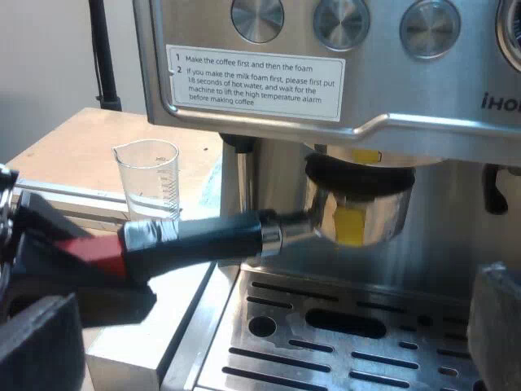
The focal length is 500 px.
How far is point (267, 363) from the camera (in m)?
0.32
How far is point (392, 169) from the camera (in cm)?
25.0
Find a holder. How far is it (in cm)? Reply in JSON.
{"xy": [358, 213], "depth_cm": 25.0}
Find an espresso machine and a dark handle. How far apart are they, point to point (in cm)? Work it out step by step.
Espresso machine: pixel (326, 49), depth ≈ 18.3 cm
Dark handle: pixel (203, 236), depth ≈ 26.0 cm
Gap in the image plane ≈ 9.2 cm
Depth gap = 26.0 − 18.3 = 7.7 cm
Total distance = √(gap in the image plane² + depth gap²) = √(9.2² + 7.7²) = 12.0 cm
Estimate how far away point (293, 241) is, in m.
0.28
